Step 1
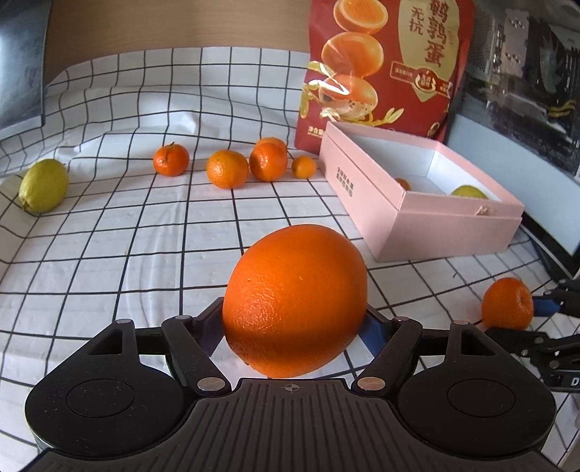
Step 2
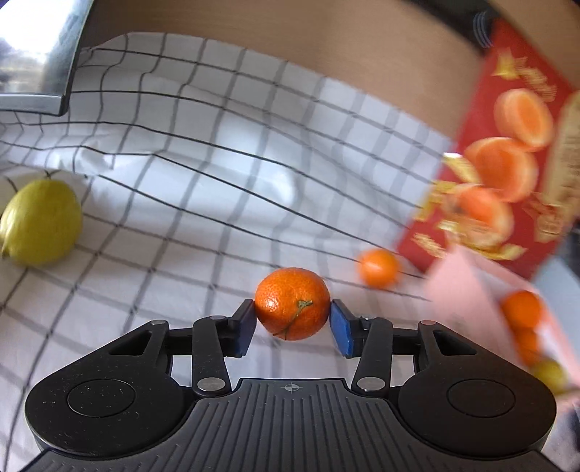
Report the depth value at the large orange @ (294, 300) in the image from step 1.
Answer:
98 millimetres
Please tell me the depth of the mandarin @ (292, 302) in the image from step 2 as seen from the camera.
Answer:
131 millimetres
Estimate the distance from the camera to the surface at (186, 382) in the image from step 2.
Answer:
119 millimetres
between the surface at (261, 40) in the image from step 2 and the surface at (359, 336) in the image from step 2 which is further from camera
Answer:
The surface at (261, 40) in the image from step 2
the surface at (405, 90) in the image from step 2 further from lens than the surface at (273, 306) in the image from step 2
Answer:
Yep
